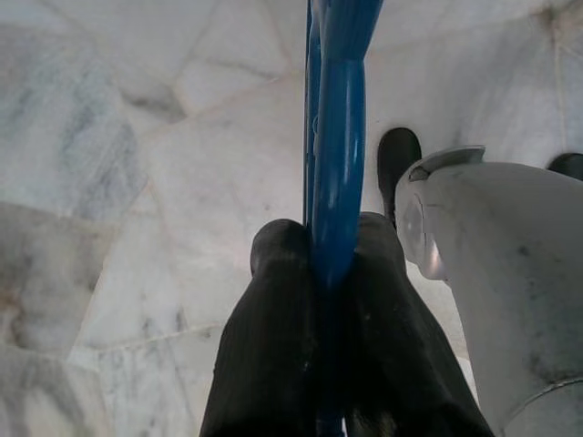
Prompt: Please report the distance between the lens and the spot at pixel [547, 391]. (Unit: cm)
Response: 11 cm

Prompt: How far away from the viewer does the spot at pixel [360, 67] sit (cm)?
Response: 6 cm

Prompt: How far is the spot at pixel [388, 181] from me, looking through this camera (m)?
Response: 0.59 m

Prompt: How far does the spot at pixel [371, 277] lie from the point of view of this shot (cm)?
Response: 7 cm

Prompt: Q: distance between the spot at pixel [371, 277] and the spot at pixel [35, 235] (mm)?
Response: 846 mm

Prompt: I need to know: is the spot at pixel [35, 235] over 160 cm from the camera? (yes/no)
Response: No

